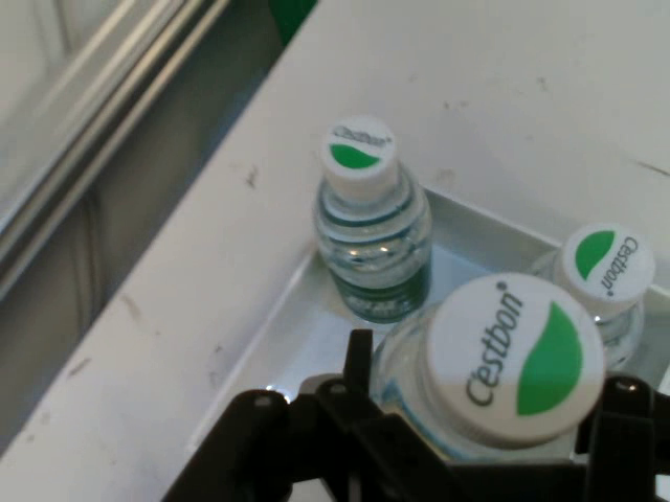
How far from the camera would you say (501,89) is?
0.483 metres

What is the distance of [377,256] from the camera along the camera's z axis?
306 mm

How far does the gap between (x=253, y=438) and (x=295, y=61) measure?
44.9cm

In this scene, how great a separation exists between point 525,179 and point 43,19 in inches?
16.50

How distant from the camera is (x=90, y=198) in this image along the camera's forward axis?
0.721m

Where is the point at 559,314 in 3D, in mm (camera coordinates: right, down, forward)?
(49, 14, 140)

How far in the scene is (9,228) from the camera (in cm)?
52.6

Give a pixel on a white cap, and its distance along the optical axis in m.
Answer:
(512, 355), 0.136 m

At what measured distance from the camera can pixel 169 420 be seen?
425 mm

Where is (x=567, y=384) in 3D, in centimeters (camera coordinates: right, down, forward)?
(4.8, 2.8, 13.2)

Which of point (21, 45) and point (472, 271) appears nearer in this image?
point (472, 271)

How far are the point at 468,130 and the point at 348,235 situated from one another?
0.723ft

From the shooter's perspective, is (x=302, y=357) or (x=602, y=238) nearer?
(x=602, y=238)

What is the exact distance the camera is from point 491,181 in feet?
1.492

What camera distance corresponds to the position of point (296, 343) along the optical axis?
41.2cm

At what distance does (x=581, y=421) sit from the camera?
130mm

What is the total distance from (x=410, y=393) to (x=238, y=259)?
33.0cm

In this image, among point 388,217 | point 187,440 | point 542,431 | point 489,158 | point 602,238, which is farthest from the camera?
point 489,158
